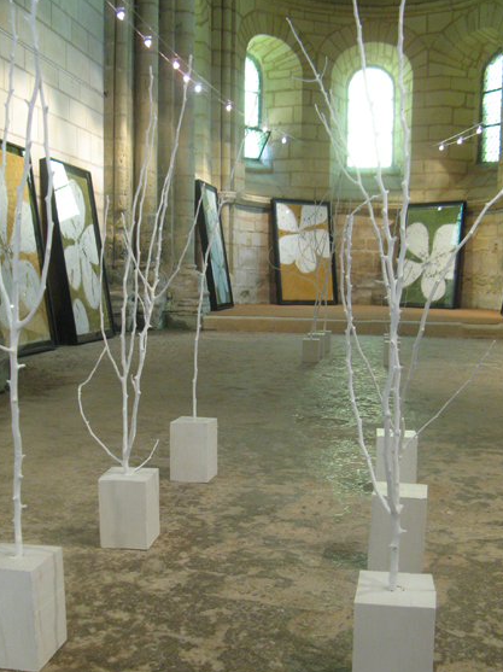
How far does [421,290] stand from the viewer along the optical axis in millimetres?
13213

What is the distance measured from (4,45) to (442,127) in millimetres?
8996

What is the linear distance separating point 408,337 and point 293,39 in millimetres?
6634

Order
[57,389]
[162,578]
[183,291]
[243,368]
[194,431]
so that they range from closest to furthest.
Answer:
[162,578] < [194,431] < [57,389] < [243,368] < [183,291]

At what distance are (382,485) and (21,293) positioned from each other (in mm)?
5031

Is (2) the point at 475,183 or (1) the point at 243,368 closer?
(1) the point at 243,368

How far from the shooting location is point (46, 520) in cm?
237

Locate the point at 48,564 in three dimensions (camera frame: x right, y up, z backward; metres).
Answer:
(-0.43, -0.48, -1.54)

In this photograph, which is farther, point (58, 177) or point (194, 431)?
point (58, 177)

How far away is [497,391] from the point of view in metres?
5.02

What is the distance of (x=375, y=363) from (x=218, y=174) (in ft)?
22.3

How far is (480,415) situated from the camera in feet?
13.7

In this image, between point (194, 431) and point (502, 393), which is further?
point (502, 393)

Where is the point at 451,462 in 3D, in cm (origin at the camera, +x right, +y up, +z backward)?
(87, -55, -317)

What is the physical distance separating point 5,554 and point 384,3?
551 inches

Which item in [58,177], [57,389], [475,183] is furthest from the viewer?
[475,183]

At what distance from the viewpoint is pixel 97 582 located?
1.92 meters

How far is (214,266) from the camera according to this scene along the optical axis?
11.1 m

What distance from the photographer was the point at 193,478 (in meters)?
2.82

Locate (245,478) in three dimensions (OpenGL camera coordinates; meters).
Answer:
(-0.02, -0.56, -2.88)

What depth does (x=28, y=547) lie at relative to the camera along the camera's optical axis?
159 centimetres

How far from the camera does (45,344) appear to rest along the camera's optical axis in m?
6.95

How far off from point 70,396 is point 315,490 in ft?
7.51
